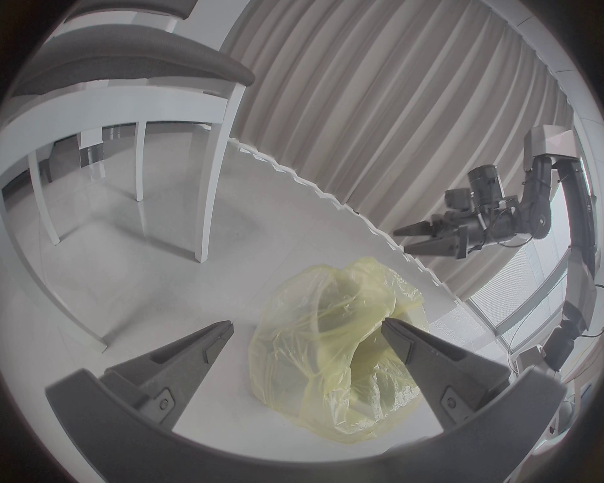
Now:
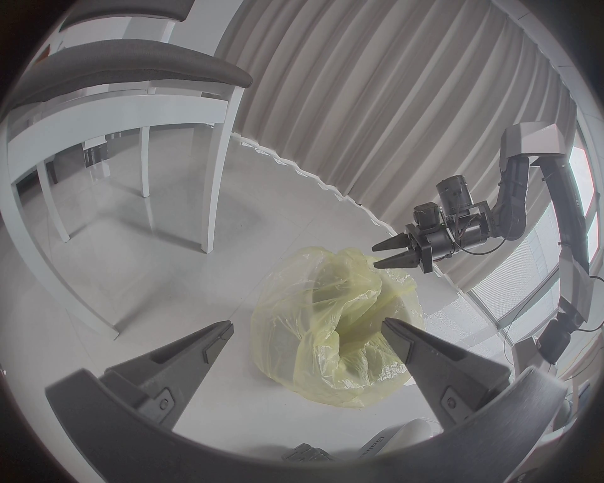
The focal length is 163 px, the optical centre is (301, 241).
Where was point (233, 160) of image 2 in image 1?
[231, 166]
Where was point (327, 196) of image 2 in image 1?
[324, 205]
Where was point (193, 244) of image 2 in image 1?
[187, 253]
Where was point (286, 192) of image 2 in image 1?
[284, 199]
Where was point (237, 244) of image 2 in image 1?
[233, 253]
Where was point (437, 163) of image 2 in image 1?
[436, 172]
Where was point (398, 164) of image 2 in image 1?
[397, 173]
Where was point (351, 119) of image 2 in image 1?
[350, 127]
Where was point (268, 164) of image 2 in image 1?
[266, 171]
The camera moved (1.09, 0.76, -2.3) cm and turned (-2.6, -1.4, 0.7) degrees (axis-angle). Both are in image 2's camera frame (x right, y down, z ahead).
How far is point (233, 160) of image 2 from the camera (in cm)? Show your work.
In image 1: (231, 166)
Lens distortion: too large to triangulate
Estimated depth ≈ 96.2 cm
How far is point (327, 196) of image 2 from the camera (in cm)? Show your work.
In image 1: (324, 205)
Lens distortion: small
With the camera's turn undone = (324, 205) rotated by (2.6, 1.4, -0.7) degrees = (328, 197)
Parallax in x = 328 − 327 = 1 px, too small to triangulate
Estimated depth ≈ 117.8 cm
